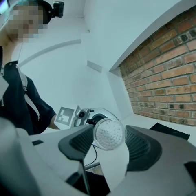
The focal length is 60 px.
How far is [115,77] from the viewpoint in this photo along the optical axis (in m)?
0.746

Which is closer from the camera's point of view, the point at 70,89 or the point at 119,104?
the point at 119,104

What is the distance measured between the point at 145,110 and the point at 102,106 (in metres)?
0.556

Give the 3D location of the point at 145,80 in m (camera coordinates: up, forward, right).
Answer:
(0.154, 0.431, 0.412)

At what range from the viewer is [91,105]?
0.849m

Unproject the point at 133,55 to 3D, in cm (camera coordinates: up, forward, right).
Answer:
(40.3, 43.9, 31.9)

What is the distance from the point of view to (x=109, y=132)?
0.333 feet

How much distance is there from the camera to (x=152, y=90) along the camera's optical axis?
0.387 metres

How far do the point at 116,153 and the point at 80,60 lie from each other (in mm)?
1148

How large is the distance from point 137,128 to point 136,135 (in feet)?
0.041

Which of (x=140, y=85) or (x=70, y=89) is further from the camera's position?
(x=70, y=89)

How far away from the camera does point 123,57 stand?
0.458 metres

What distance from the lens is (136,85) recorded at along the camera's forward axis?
0.553m

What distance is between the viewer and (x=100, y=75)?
0.874m

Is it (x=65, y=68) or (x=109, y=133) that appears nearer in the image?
(x=109, y=133)

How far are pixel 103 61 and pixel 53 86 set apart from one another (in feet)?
2.502

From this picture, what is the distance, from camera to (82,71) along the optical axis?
2.772 feet
